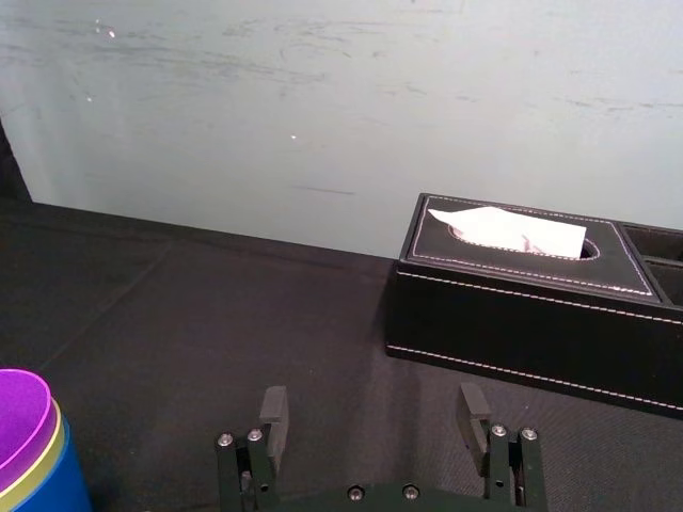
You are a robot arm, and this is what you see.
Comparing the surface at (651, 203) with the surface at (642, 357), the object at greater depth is the surface at (651, 203).
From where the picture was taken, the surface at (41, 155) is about 85 centimetres away.
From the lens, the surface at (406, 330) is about 33 centimetres away.
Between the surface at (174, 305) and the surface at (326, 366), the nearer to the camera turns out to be the surface at (326, 366).
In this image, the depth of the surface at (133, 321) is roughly 37 centimetres.
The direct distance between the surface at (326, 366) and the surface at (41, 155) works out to 85 centimetres.
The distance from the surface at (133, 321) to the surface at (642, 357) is 40 centimetres.
